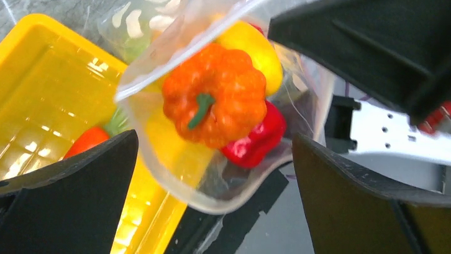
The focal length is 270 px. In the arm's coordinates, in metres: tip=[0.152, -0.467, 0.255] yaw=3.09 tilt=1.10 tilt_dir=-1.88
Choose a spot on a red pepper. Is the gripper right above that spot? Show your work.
Red pepper: at (245, 151)
Spot straight below the gripper: (142, 142)
Error right in the image: about 0.062 m
Error up in the image: about -0.009 m
Image right, in the arm's axes = (cos(yaw), sin(yaw)) = (cos(3.09), sin(3.09)) = (-0.999, 0.052)
Image up, in the arm's axes = (-sin(yaw), cos(yaw)) = (-0.052, -0.999)
Move = error right * image right + error up * image up = 0.062 * (-0.999, 0.052) + (-0.009) * (-0.052, -0.999) = (-0.061, 0.012) m
Target = tip + move = (0.152, -0.467) + (-0.061, 0.012) = (0.091, -0.455) m
Length of the move = sqrt((-0.061)^2 + 0.012^2) = 0.062 m
Lined up (within 0.02 m)? 0.062 >= 0.02, so no
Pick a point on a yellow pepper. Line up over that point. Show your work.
Yellow pepper: at (243, 38)
Spot straight below the gripper: (142, 142)
Error right in the image: about 0.066 m
Error up in the image: about 0.100 m
Image right, in the arm's axes = (cos(yaw), sin(yaw)) = (cos(3.09), sin(3.09)) = (-0.999, 0.052)
Image up, in the arm's axes = (-sin(yaw), cos(yaw)) = (-0.052, -0.999)
Move = error right * image right + error up * image up = 0.066 * (-0.999, 0.052) + 0.100 * (-0.052, -0.999) = (-0.071, -0.096) m
Target = tip + move = (0.152, -0.467) + (-0.071, -0.096) = (0.081, -0.563) m
Length of the move = sqrt((-0.071)^2 + (-0.096)^2) = 0.119 m
Lined up already (within 0.02 m)? 0.119 >= 0.02, so no
